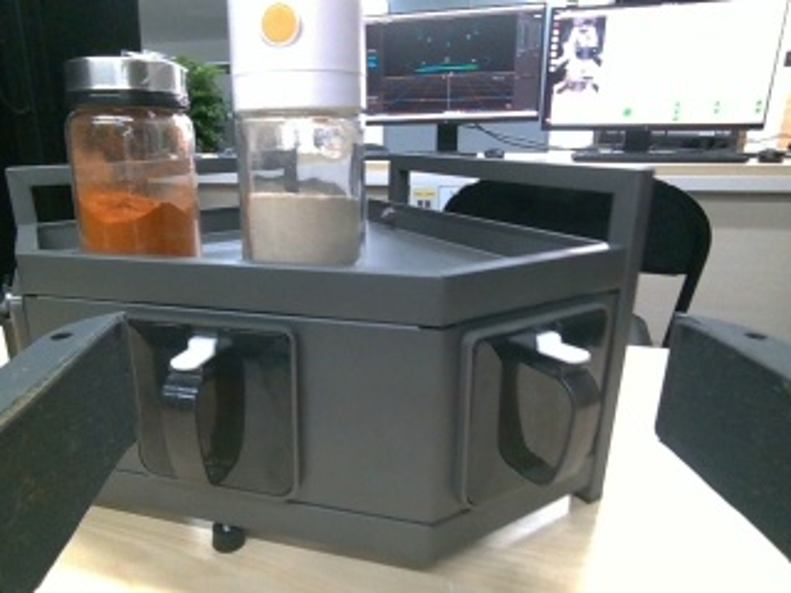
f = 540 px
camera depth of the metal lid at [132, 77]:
0.253 m
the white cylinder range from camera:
0.226 m
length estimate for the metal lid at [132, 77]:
0.056 m
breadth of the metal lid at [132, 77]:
0.023 m
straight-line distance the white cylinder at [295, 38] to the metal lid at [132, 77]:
0.084 m
